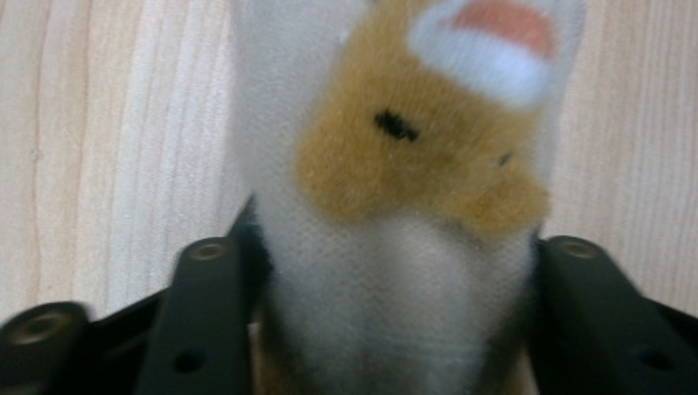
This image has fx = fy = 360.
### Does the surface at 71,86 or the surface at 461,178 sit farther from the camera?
The surface at 71,86.

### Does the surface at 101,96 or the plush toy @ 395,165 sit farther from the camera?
The surface at 101,96.

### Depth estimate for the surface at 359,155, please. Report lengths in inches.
Roughly 2.8 in.

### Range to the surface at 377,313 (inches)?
Roughly 2.7 in.

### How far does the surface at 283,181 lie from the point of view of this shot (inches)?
Roughly 3.0 in.

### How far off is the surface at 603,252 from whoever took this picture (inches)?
Roughly 2.9 in.

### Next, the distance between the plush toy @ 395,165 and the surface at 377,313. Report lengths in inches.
Roughly 1.1 in.

